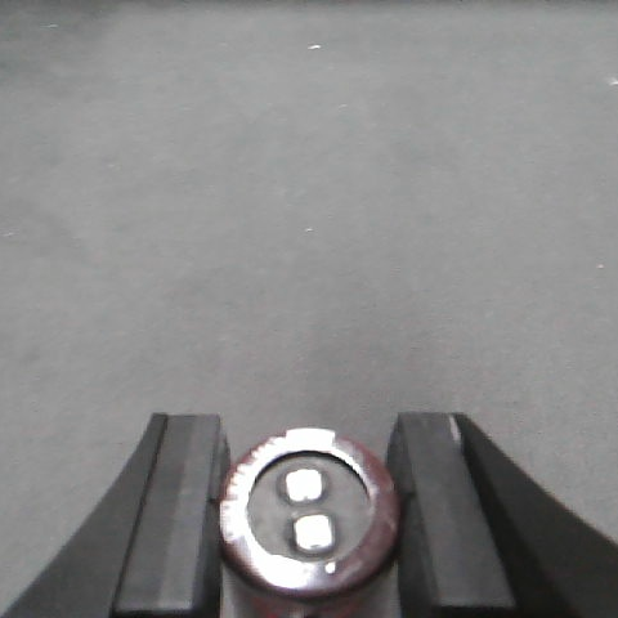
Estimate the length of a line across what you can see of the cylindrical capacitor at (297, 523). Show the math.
Real size ≈ 2.6 cm
Opposite edges: (220, 523), (398, 523)
Size in the image = 398 − 220 = 178 px
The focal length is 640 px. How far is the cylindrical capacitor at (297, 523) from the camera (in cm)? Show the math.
Depth = focal length × real size / size in the image = 640 × 2.6 / 178 = 9.3 cm
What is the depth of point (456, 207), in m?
0.556
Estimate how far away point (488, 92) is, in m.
0.657
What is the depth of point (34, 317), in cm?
49.9
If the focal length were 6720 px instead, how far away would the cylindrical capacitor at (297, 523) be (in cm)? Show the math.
Depth = focal length × real size / size in the image = 6720 × 2.6 / 178 = 98.2 cm
